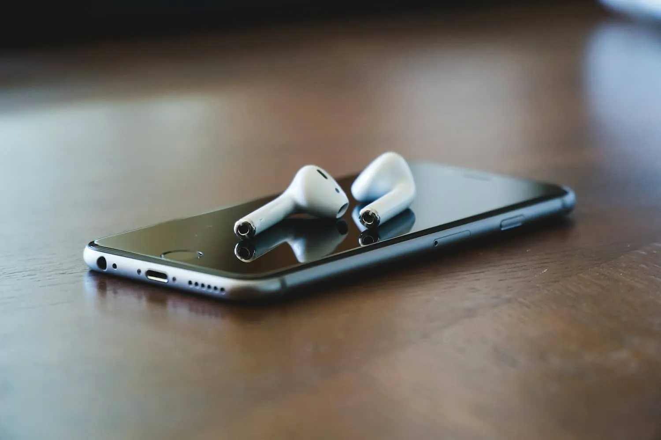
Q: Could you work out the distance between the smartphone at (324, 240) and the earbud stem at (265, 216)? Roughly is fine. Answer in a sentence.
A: The straight-line distance between the smartphone at (324, 240) and the earbud stem at (265, 216) is 2 cm.
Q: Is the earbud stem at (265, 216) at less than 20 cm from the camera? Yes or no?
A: no
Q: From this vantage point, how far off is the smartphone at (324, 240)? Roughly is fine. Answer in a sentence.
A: The image puts the smartphone at (324, 240) at a depth of 33 cm.
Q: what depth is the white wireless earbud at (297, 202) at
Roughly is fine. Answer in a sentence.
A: The range from the camera to the white wireless earbud at (297, 202) is 35 cm.
